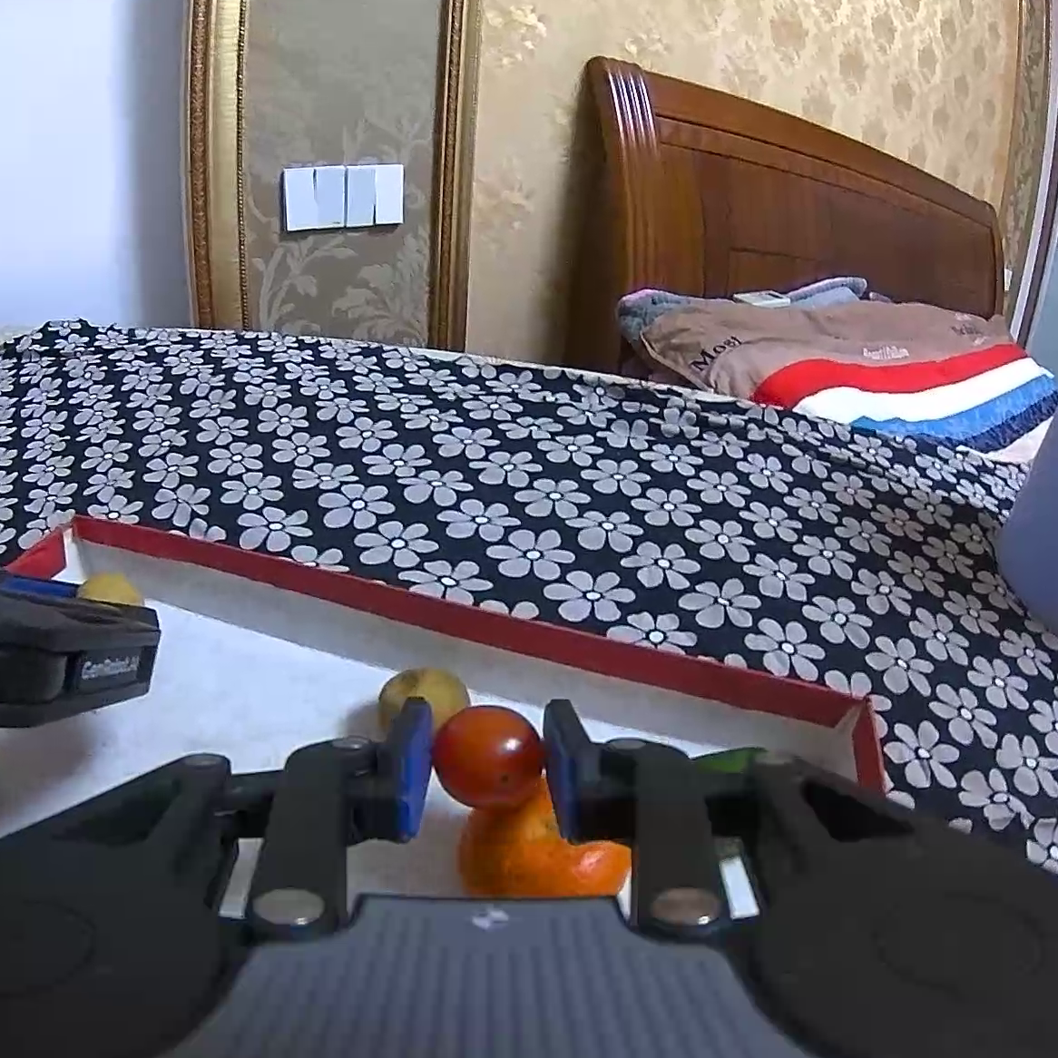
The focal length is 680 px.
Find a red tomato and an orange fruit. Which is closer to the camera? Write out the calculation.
Red tomato: pixel (485, 749), depth ≈ 13.1 cm
Orange fruit: pixel (510, 852), depth ≈ 15.5 cm
Compare the depths: 13.1 < 15.5
Answer: red tomato
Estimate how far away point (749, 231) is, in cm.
113.2
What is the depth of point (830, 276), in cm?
128.0
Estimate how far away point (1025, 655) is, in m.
0.268
